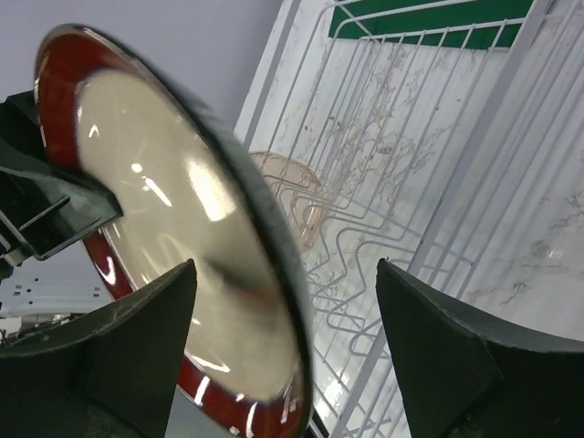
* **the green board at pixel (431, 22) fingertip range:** 36.2cm
